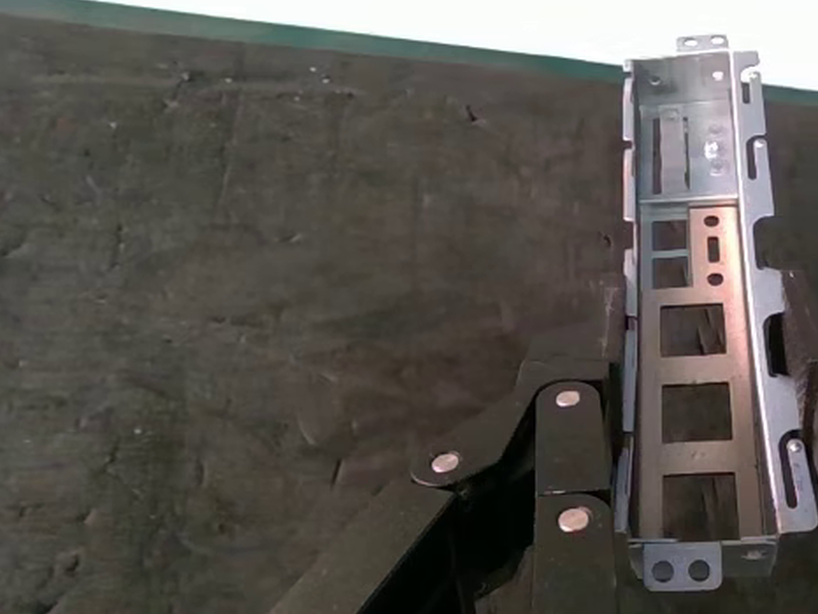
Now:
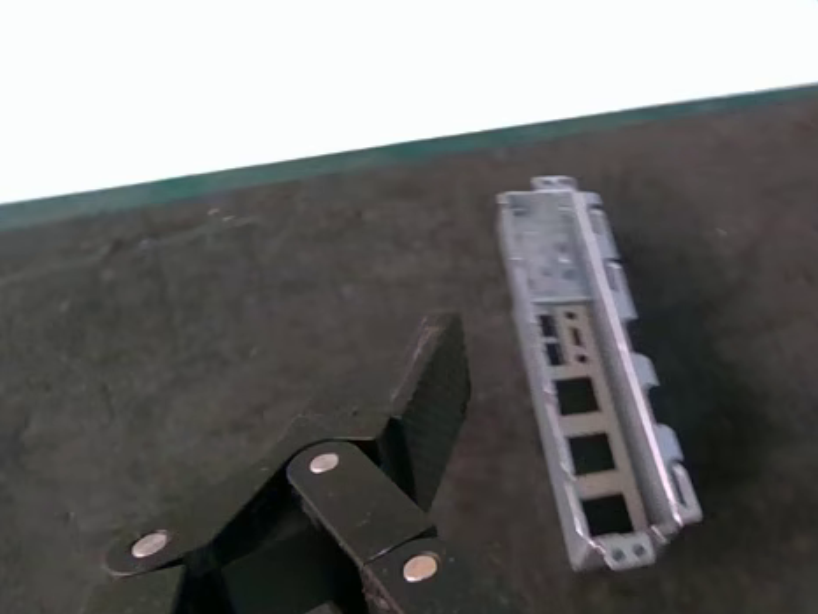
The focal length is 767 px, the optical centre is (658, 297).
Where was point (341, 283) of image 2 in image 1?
[425, 189]
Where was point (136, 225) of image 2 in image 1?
[225, 60]
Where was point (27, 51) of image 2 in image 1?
out of view
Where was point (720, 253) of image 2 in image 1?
out of view
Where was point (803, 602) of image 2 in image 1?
out of view
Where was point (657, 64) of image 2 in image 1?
out of view
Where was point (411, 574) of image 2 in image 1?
on the gripper
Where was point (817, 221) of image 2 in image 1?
out of view
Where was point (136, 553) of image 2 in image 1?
on the gripper
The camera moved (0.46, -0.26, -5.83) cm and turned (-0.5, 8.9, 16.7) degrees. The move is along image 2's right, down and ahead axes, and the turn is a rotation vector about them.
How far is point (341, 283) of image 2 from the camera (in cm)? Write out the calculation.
Match in image 1: (425, 189)
Lens distortion: small
With the camera's turn undone = (425, 189) rotated by (0.5, -8.9, -16.7) degrees = (264, 269)
Parallax in x = 264 - 341 = -77 px
Pixels from centre = 264 - 658 = -394 px
Depth = (focal length × move right - pixels from centre × move ahead) / parallax = (767 × 0.46 - (-394) × (-5.83)) / (-77) = (352.82 - 2297.02) / (-77) = -1944.2 / (-77) = 25.2 cm
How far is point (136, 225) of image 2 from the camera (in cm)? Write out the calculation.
Match in image 1: (225, 60)
Lens distortion: small
With the camera's turn undone = (225, 60) rotated by (0.5, -8.9, -16.7) degrees = (-9, 194)
Parallax in x = -9 - 136 = -145 px
Pixels from centre = -9 - 658 = -667 px
Depth = (focal length × move right - pixels from centre × move ahead) / parallax = (767 × 0.46 - (-667) × (-5.83)) / (-145) = (352.82 - 3888.61) / (-145) = -3535.79 / (-145) = 24.4 cm
